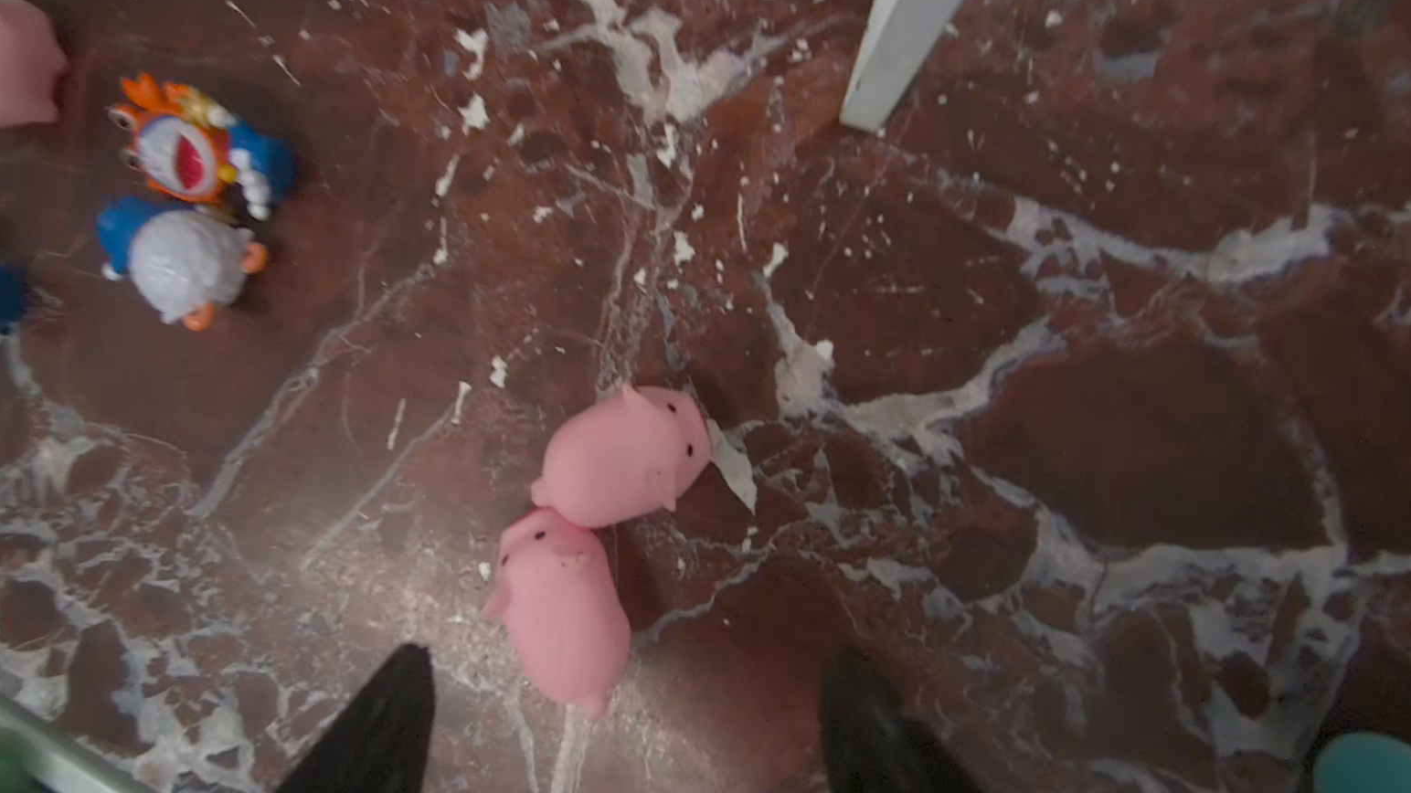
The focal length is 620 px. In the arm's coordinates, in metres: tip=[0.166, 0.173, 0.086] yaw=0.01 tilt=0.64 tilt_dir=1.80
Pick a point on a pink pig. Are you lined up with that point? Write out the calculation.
Pink pig: at (553, 601)
Going straight down, the gripper lands at: (660, 556)
Error right in the image ≈ -0.025 m
Error up in the image ≈ -0.006 m
Image right, in the arm's axes = (cos(yaw), sin(yaw)) = (cos(0.01), sin(0.01)) = (1.000, 0.010)
Image up, in the arm's axes = (-sin(yaw), cos(yaw)) = (-0.010, 1.000)
Move = error right * image right + error up * image up = -0.025 * (1.000, 0.010) + (-0.006) * (-0.010, 1.000) = (-0.025, -0.006) m
New position = tip + move = (0.166, 0.173) + (-0.025, -0.006) = (0.141, 0.167) m
Distance to move = sqrt((-0.025)^2 + (-0.006)^2) = 0.026 m
Lined up (within 0.02 m)? 0.026 >= 0.02, so no
